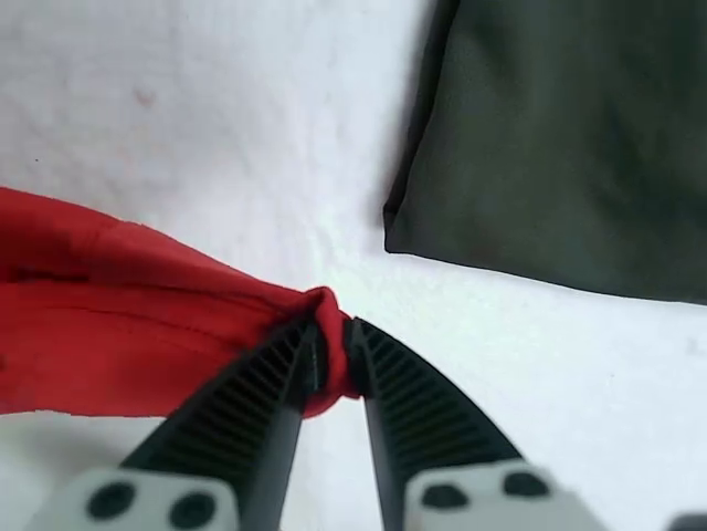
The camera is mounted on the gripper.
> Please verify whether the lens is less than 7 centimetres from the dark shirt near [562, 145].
No
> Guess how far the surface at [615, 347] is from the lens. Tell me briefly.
That's 22.4 centimetres.
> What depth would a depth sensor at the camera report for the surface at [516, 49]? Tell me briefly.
Estimated at 16.6 centimetres.
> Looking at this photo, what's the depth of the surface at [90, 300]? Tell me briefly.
Roughly 17.8 centimetres from the viewpoint.
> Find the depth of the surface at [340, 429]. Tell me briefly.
The surface at [340, 429] sits about 24.6 centimetres away.
